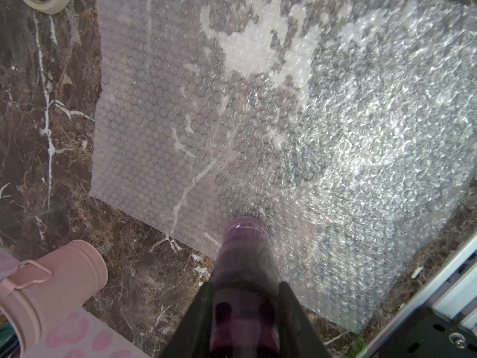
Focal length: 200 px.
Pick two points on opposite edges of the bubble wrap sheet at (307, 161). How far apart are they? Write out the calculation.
Physical size: about 43.0 cm
Edge pixels: (93, 155), (474, 167)
Apparent size = sqrt((474 - 93)^2 + (167 - 155)^2) = 381 px
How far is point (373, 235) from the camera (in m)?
0.211
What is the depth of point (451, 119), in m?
0.173
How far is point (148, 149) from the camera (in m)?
0.259
